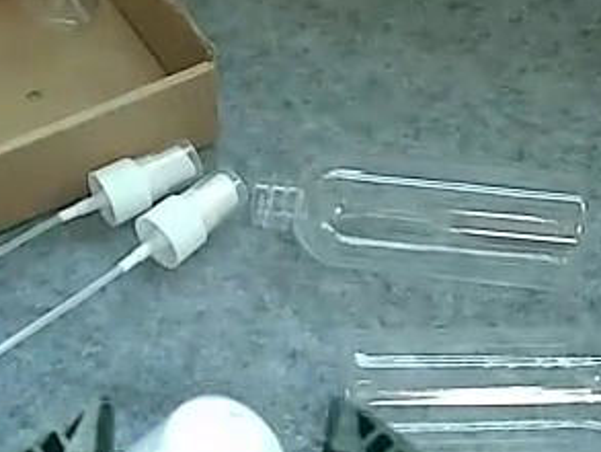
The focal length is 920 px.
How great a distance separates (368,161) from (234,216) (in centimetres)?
5.9

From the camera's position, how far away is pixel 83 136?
0.338m

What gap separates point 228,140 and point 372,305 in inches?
3.89

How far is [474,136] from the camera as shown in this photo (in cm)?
38.4

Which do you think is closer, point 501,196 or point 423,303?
point 423,303

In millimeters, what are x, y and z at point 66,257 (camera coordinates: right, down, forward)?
(-89, 12, 345)

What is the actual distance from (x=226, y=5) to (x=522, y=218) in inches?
6.94

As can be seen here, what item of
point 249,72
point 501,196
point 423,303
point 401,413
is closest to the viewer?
point 401,413

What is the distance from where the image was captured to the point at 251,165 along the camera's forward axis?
37.5 cm

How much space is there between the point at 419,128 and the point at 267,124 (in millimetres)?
62

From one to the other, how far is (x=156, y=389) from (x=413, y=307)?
0.095m

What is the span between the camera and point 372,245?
0.349 m

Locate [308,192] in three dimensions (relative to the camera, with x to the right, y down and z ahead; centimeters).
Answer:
(0.3, -1.3, 36.6)

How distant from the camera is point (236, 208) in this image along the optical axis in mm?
357

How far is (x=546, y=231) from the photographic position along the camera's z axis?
35.3 centimetres

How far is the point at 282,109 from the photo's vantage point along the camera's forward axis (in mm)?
396

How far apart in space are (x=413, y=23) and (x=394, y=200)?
0.106m

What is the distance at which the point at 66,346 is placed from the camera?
320 millimetres

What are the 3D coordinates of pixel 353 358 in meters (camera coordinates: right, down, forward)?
(0.018, 0.045, 0.318)

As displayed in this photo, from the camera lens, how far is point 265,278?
340 millimetres

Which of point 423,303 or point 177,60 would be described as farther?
point 177,60

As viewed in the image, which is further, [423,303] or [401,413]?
[423,303]

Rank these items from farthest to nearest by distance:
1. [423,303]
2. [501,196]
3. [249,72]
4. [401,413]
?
[249,72], [501,196], [423,303], [401,413]
